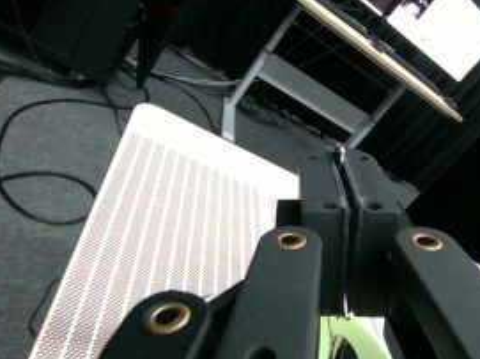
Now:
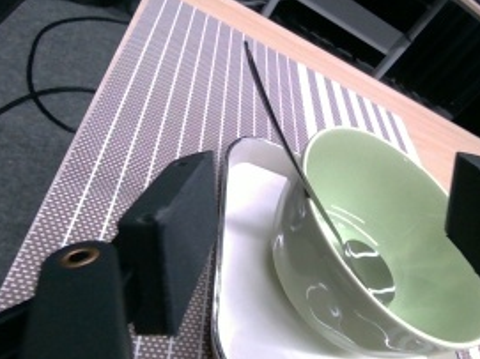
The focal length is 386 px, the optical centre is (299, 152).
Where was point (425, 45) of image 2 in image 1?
[389, 124]
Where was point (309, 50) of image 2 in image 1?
[272, 175]
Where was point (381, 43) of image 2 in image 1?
[348, 123]
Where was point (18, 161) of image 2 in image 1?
out of view
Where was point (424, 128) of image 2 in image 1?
hidden
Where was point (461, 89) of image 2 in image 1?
[423, 165]
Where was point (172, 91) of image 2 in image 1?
[141, 246]
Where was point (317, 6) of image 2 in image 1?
[287, 88]
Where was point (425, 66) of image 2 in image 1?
[390, 143]
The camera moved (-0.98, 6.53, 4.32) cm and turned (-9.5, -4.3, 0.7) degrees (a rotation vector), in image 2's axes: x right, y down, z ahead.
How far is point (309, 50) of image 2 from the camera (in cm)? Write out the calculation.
Match in image 1: (272, 175)
Lens distortion: small
Without the rotation = (272, 175) rotated by (9.5, 4.3, -0.7) degrees = (301, 111)
Shift in y = 111 − 50 = 61 px
Pixels from centre = 111 − 152 = -41 px
Depth = (focal length × move down − pixels from centre × move ahead) / shift = (386 × 6.53 − (-41) × 4.32) / 61 = (2520.58 − (-177.12)) / 61 = 2697.7 / 61 = 44.2 cm
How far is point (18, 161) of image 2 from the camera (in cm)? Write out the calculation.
Match in image 1: out of view, so can't triangulate
Estimated depth ≈ 87.8 cm
